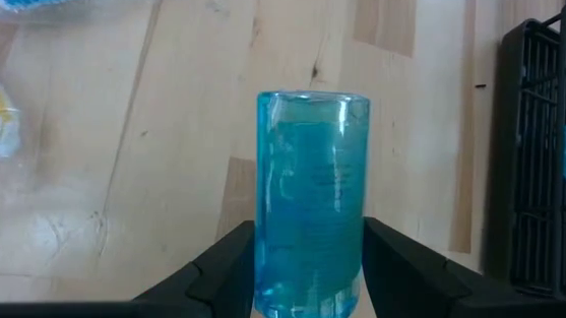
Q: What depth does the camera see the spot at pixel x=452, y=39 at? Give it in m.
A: ~0.194 m
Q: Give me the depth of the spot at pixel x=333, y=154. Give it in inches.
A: ~3.5 in
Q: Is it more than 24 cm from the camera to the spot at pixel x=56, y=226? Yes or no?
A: no
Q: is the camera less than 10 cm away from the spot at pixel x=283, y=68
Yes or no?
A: no
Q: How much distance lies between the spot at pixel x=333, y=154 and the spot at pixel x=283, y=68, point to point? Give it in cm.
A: ~8.0 cm
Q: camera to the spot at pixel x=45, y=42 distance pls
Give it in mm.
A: ~125 mm
